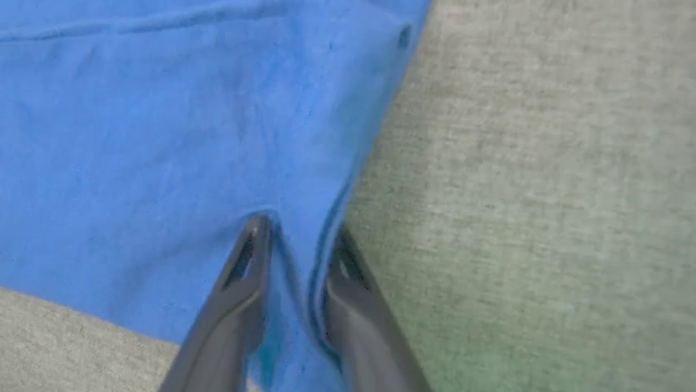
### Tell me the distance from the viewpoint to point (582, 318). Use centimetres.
10.0 cm

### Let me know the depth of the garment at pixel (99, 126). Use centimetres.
11.8 cm

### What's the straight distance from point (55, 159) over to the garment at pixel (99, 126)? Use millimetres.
20 mm

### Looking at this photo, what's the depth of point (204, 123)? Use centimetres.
11.0 cm

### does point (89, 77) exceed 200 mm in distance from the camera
no

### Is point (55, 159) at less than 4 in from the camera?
no

